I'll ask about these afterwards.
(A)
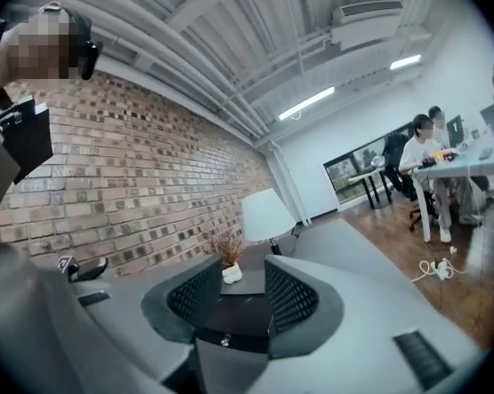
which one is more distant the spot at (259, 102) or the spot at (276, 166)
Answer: The spot at (276, 166).
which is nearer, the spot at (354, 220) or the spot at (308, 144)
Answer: The spot at (354, 220).
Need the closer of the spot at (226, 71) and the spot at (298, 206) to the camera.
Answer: The spot at (226, 71).
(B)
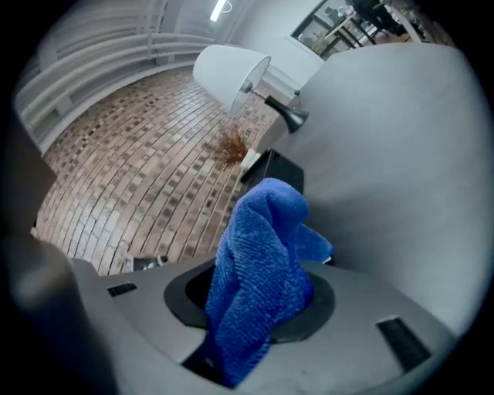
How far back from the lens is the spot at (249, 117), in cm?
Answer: 116 cm.
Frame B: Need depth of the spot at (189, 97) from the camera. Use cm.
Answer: 89 cm.
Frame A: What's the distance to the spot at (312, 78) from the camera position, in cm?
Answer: 187 cm.
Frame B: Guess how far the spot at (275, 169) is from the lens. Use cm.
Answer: 17 cm.
